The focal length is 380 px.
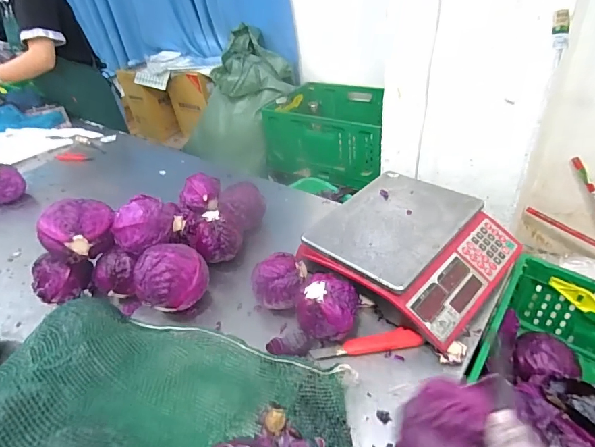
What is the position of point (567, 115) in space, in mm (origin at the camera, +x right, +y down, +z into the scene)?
(1080, -434, 1506)

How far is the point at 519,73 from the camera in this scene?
1.01 m

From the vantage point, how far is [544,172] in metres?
1.55

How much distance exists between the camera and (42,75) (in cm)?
155.0

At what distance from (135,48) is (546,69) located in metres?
2.37

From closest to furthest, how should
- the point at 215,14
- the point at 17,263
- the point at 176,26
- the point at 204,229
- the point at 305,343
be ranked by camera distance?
the point at 305,343 < the point at 204,229 < the point at 17,263 < the point at 215,14 < the point at 176,26

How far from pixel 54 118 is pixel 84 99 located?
165 millimetres

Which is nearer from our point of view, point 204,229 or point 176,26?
point 204,229

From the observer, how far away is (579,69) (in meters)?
1.43

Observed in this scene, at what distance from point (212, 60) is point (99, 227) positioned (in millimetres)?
1767

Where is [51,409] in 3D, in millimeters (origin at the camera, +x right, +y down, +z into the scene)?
(-314, 237, 479)

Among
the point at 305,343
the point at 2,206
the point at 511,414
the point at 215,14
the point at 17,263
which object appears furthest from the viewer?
the point at 215,14

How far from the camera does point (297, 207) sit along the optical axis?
97.8 cm

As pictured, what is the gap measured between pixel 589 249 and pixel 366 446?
1513mm

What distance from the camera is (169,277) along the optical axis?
655 millimetres

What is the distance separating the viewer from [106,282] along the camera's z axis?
718 mm

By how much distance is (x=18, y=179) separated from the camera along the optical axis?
114.3 cm

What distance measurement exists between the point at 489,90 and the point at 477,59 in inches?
3.68

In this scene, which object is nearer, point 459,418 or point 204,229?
point 459,418

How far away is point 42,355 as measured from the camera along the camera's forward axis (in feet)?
1.74

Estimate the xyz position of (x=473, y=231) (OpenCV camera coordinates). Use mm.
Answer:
(332, 15, 710)

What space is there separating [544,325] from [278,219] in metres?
0.66

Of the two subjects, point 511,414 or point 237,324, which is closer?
point 511,414
